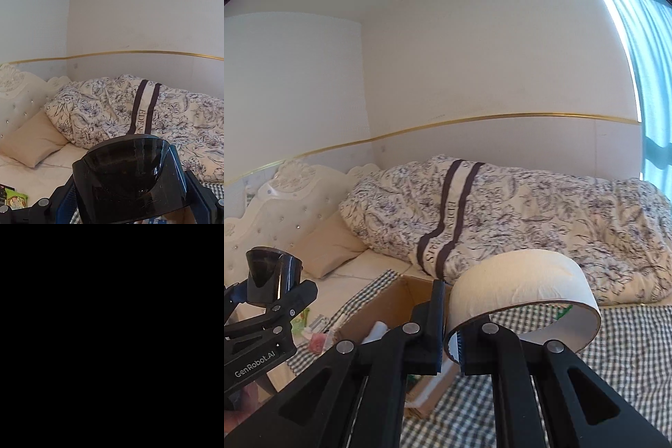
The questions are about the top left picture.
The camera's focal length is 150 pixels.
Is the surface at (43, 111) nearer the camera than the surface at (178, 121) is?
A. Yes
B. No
B. No
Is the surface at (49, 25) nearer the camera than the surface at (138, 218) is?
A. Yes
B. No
B. No
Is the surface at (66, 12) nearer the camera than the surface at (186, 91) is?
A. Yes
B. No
B. No
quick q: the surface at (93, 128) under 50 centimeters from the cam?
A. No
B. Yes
A. No
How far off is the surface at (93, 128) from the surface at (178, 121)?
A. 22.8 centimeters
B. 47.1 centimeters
B. 47.1 centimeters
